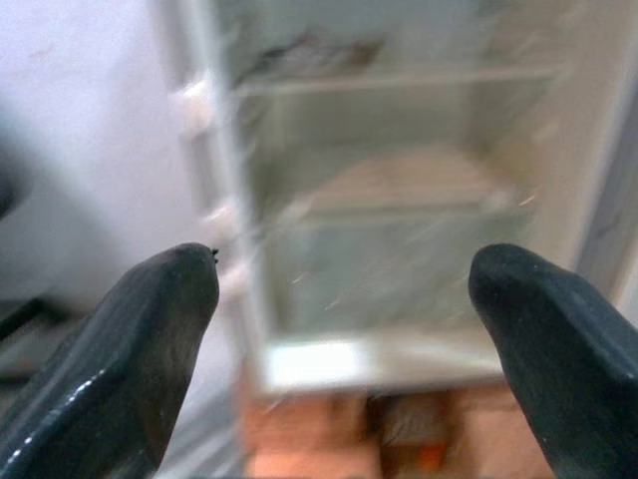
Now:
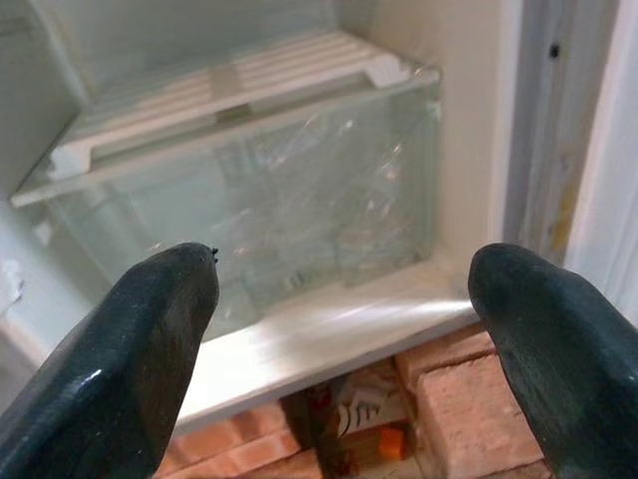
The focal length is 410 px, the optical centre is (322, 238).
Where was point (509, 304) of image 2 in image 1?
on the gripper
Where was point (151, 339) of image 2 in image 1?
on the gripper
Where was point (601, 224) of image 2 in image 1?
hidden
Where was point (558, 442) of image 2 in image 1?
on the gripper
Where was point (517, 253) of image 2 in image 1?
on the gripper
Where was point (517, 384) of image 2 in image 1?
on the gripper
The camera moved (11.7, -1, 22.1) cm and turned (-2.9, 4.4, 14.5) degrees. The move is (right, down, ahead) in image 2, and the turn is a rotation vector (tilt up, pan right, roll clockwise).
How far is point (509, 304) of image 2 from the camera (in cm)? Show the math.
Same point in image 1: it moves with the camera, so can't triangulate
Estimated depth ≈ 8.3 cm
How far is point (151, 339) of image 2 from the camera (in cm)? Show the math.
Same point in image 1: it moves with the camera, so can't triangulate
Estimated depth ≈ 6.3 cm
